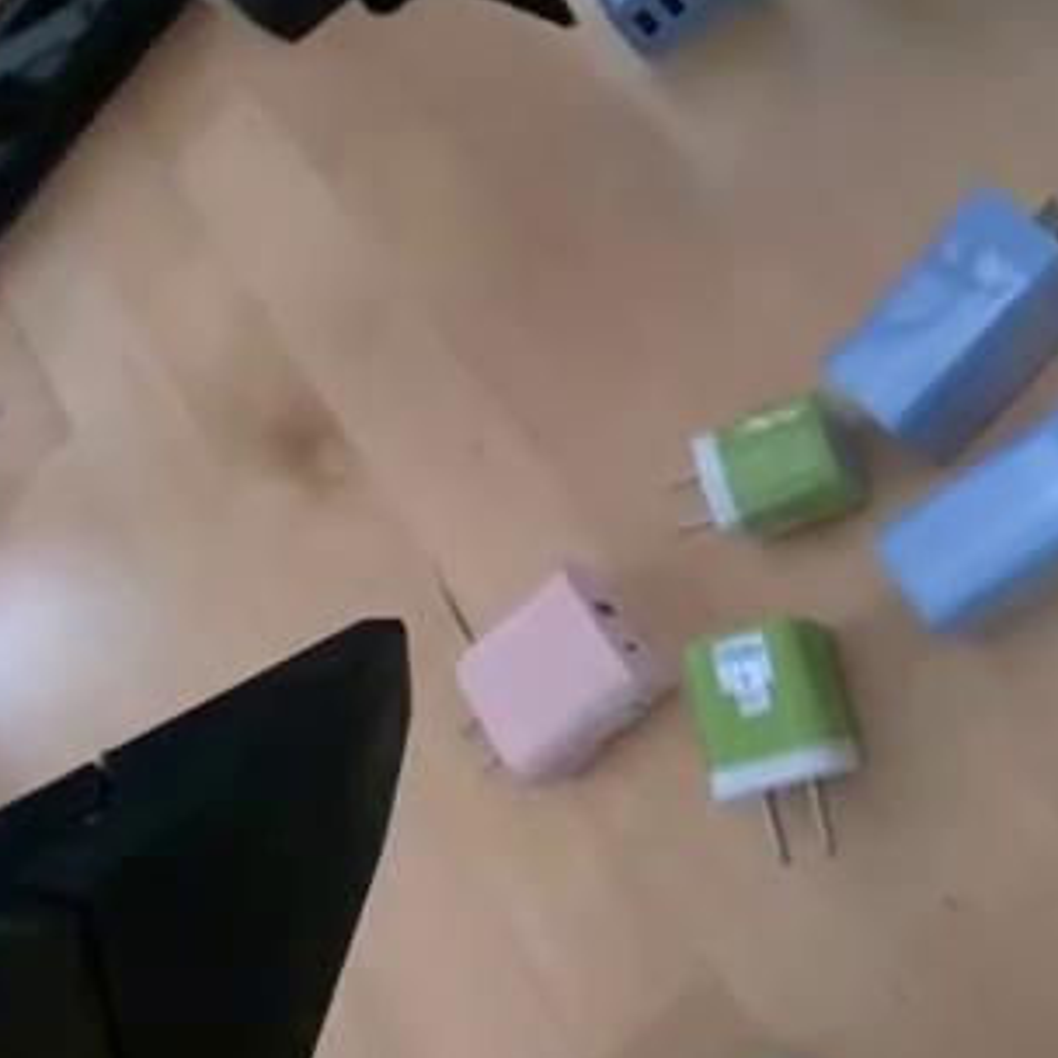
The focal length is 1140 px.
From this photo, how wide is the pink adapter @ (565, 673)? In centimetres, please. 4.8cm
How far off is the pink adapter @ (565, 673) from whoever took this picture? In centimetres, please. 29.7cm
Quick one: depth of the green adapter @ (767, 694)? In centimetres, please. 26.6cm
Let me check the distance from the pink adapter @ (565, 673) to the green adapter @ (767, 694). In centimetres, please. 5.9cm
